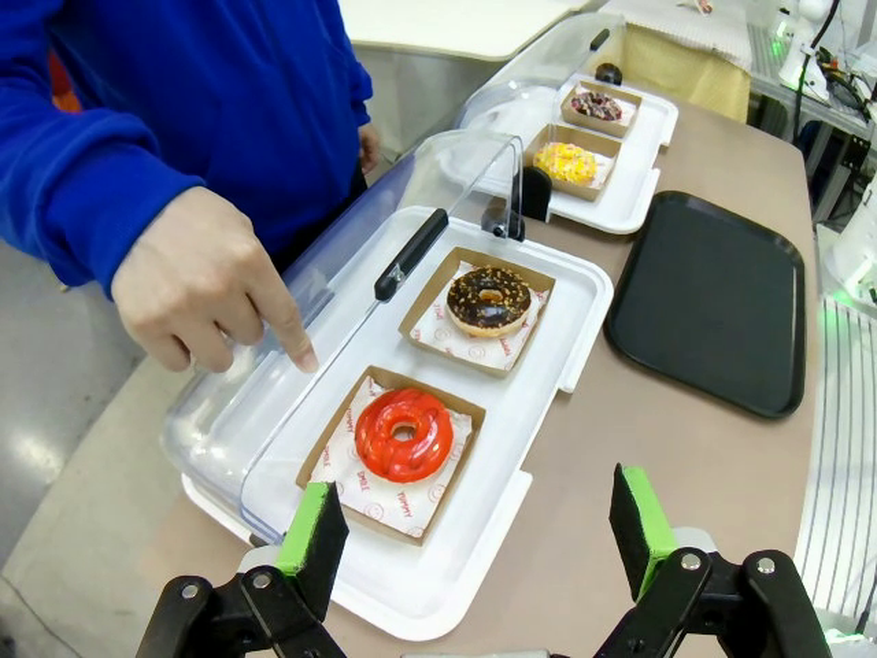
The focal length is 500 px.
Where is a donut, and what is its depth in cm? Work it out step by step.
Position in the image: (398, 459)
Edge pixels: (357, 445), (451, 426)
Size in the image = sqrt((451 - 357)**2 + (445 - 426)**2) = 96 px
Physical size ~ 8.8 cm
Depth = focal length * physical size / size in the image = 500 * 8.8 / 96 = 45.8 cm
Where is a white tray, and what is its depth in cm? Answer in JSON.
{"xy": [413, 590], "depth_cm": 39.2}
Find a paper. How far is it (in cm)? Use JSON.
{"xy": [406, 507], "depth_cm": 43.8}
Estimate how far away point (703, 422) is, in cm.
47.5
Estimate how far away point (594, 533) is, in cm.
41.7
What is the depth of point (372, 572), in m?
0.403
